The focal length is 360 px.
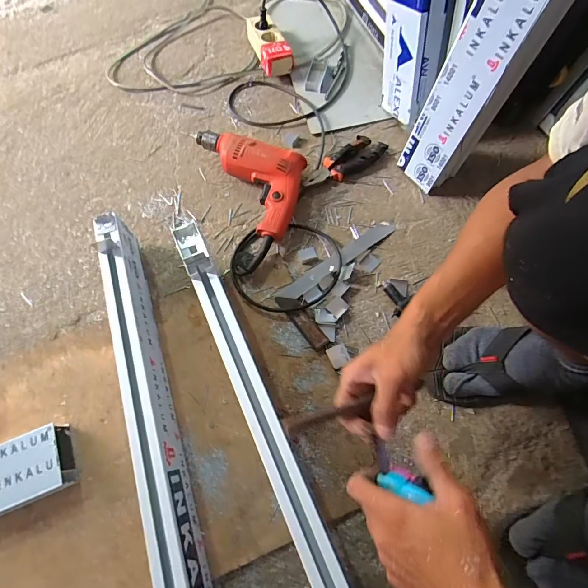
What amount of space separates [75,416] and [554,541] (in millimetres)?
641

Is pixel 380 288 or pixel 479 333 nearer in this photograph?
pixel 479 333

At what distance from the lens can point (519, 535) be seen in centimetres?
43.7

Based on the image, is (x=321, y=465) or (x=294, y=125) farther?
(x=294, y=125)

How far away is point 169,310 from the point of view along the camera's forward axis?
578 mm

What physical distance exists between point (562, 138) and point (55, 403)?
68.1 cm

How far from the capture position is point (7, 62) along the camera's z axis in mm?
803

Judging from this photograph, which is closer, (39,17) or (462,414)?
(462,414)

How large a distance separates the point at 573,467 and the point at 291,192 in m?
0.574

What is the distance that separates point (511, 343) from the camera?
1.653 feet

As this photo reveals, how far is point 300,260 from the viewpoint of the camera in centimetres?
61.6

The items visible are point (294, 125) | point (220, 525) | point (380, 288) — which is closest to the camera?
point (220, 525)

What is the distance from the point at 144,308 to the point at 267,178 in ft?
0.974

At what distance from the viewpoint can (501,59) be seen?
1.459 feet

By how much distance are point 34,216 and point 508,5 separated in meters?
0.793

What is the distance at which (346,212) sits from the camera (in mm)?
649

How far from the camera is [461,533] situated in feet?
0.883

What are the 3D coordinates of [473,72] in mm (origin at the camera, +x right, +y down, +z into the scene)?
(239, -294, 478)

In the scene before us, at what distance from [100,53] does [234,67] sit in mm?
306

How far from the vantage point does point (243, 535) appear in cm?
46.6

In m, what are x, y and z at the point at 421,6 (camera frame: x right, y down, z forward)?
(0.186, -0.420, 0.524)

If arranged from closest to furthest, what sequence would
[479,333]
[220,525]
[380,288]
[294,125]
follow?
[220,525]
[479,333]
[380,288]
[294,125]

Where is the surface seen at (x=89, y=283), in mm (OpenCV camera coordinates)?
(-349, -18, 614)
